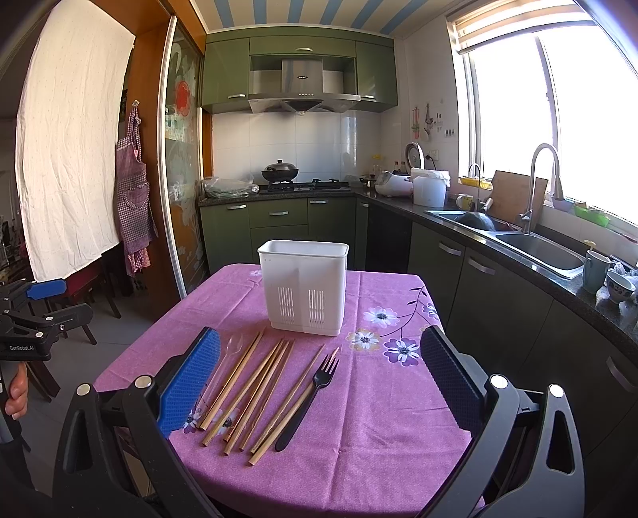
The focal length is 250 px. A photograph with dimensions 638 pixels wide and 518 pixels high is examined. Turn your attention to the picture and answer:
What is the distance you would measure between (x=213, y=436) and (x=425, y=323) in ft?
1.382

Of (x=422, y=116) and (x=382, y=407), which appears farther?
(x=422, y=116)

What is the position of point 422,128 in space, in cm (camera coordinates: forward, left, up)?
(168.1, -87.8, 111.6)

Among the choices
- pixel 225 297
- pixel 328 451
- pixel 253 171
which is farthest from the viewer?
pixel 253 171

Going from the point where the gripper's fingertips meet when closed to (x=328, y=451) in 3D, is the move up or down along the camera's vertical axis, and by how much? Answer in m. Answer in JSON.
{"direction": "down", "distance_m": 0.183}

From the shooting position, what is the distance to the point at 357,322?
465 mm

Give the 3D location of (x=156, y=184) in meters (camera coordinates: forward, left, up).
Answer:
(1.145, 0.925, 0.452)

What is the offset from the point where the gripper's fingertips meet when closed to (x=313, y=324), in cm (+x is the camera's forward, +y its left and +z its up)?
(29.7, 0.8, -7.2)

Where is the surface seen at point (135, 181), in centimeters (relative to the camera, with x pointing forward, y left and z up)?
(106.5, 103.6, 46.8)

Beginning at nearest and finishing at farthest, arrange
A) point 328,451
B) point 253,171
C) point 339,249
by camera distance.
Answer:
point 328,451
point 339,249
point 253,171

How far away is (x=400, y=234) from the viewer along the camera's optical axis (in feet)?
4.180

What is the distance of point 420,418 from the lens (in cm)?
25.4

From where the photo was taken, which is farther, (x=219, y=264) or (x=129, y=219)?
(x=219, y=264)

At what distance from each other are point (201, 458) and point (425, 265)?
1.094 m

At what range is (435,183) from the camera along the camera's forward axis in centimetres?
123.3

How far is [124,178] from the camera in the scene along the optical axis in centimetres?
102.8

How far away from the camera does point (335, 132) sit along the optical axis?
2233 millimetres

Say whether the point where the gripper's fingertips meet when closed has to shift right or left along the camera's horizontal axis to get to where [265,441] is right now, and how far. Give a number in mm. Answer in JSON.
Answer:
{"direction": "left", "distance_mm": 63}

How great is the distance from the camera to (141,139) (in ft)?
3.444

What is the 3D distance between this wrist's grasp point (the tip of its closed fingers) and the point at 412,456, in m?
0.231

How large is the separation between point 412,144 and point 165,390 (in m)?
1.875

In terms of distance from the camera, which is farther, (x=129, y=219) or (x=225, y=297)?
(x=129, y=219)

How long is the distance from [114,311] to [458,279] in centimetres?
238.1

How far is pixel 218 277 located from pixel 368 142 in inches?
88.78

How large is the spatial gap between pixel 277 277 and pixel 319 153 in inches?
86.35

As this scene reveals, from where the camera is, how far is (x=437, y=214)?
1094 millimetres

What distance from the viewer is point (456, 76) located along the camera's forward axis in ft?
3.692
